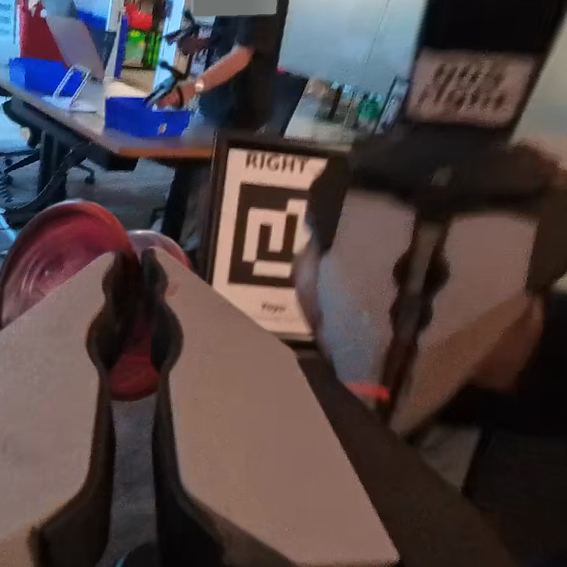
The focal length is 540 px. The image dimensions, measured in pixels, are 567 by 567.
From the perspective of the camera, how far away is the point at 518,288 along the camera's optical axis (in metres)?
0.181

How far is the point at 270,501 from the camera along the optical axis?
0.072 m

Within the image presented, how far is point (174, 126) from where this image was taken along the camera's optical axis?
6.974 ft

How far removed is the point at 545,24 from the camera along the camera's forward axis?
0.221m

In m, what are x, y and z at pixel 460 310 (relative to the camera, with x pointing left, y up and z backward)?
(-0.046, -0.008, -0.171)

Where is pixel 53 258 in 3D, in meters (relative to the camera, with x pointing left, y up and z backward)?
(0.066, 0.007, -0.143)

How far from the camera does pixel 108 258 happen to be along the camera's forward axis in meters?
0.118

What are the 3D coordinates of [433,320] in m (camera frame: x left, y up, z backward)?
(-0.038, -0.011, -0.167)

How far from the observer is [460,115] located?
25.5 centimetres

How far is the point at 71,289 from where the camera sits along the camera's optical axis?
106 millimetres

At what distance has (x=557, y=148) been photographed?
1.258 m

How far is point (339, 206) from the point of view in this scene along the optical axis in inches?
8.37
